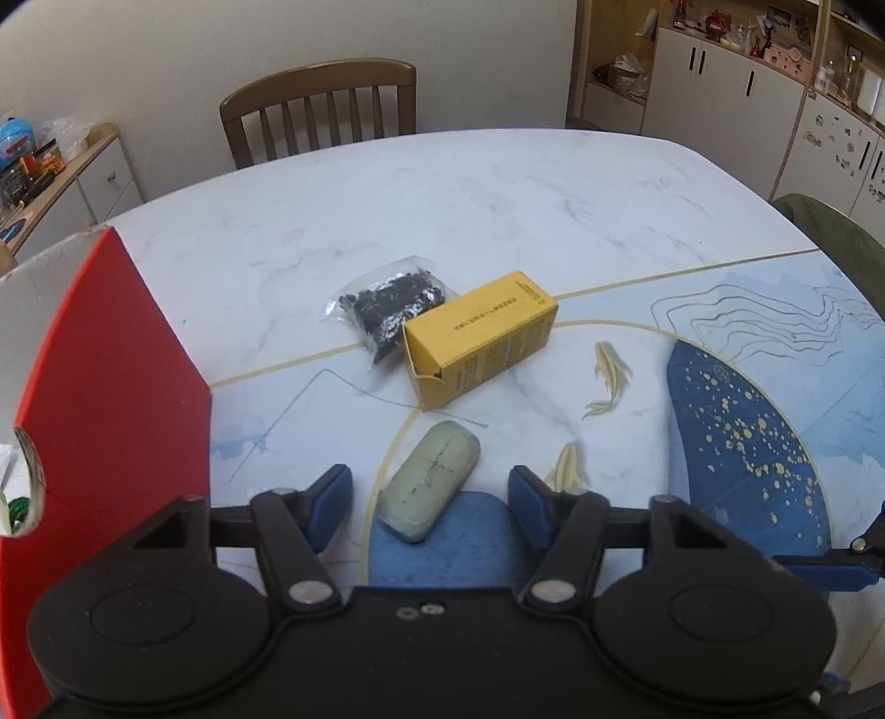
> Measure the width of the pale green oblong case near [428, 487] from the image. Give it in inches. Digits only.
0.9
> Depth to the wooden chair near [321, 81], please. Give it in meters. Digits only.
0.644
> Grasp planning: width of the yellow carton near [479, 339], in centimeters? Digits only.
4.0
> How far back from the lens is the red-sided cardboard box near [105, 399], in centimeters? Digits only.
9.0
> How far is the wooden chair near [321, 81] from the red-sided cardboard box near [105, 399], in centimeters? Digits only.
83.2
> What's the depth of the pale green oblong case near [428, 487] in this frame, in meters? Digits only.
0.150
